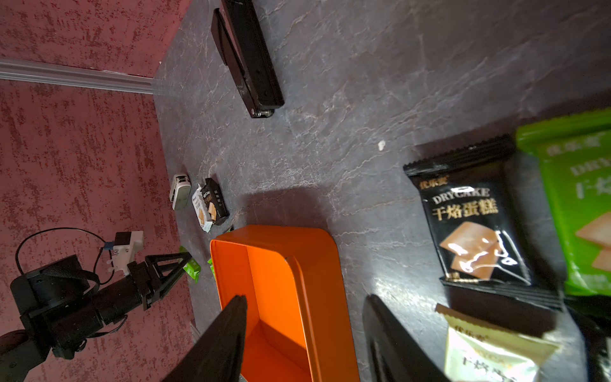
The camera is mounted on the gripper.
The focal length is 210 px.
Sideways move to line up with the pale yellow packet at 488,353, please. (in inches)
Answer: Just about 4.4 inches to the right.
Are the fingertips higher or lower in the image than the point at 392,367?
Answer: The fingertips are higher in the image.
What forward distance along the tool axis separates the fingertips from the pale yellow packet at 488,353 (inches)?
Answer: It's 0.5 inches.
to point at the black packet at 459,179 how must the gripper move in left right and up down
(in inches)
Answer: Roughly 3.6 inches to the right and 1.4 inches up.
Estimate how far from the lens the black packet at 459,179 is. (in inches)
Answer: The camera is 4.9 inches from the black packet at 459,179.
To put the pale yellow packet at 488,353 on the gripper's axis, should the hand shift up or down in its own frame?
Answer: In the tool frame, pointing straight at the pale yellow packet at 488,353 requires the gripper to move down.
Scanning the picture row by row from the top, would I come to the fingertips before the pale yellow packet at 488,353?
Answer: Yes.
